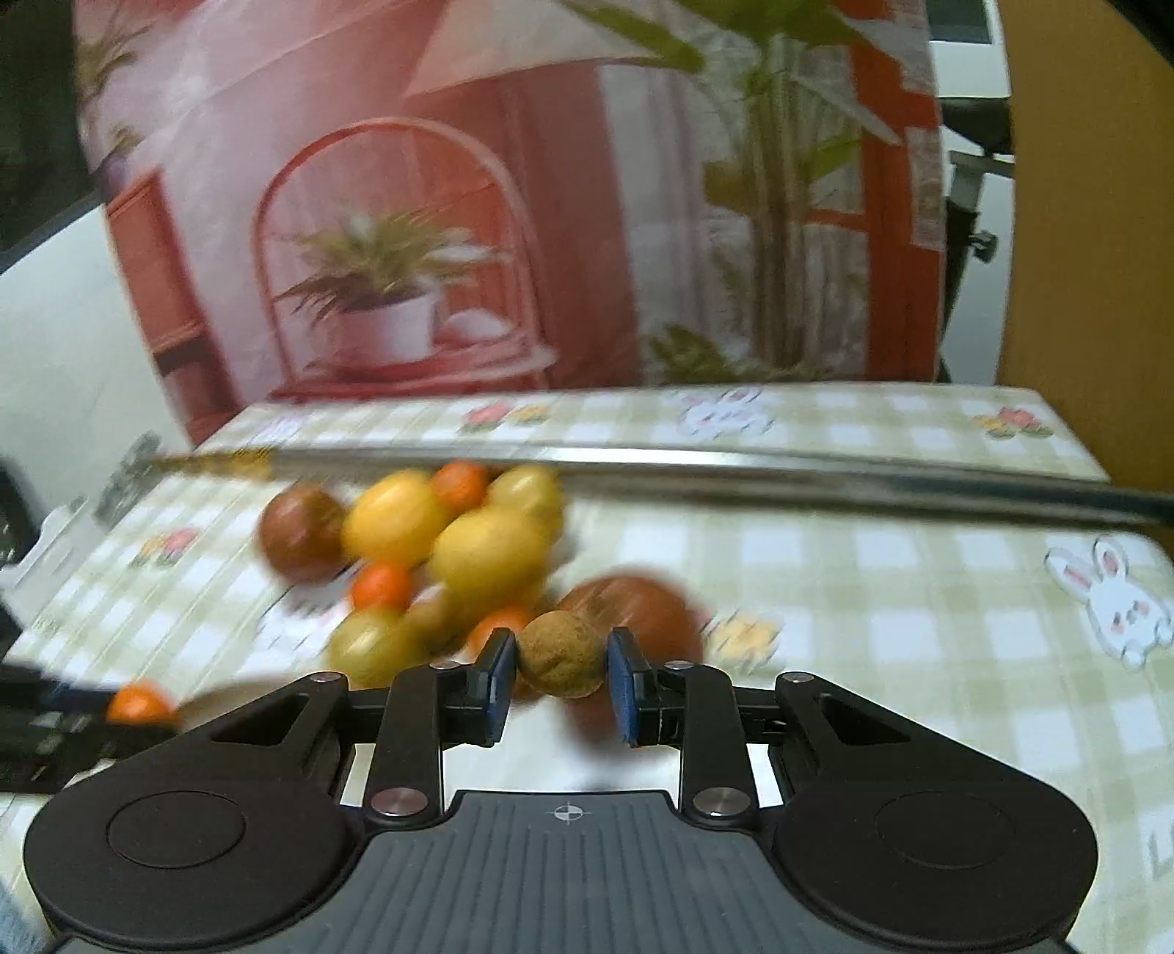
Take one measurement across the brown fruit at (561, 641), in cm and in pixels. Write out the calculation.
Real size ≈ 2.3 cm
Edge pixels: (559, 698), (563, 610)
Size in the image = √((563 − 559)² + (698 − 610)²) = 88 px
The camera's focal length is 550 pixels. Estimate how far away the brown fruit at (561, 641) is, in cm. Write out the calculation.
Distance from the camera = focal length × real size / size in the image = 550 × 2.3 / 88 = 14.4 cm
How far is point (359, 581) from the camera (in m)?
0.28
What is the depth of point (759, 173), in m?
0.49
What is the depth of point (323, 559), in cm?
30.5
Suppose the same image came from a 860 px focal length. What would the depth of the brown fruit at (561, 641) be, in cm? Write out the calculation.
Distance from the camera = focal length × real size / size in the image = 860 × 2.3 / 88 = 22.5 cm
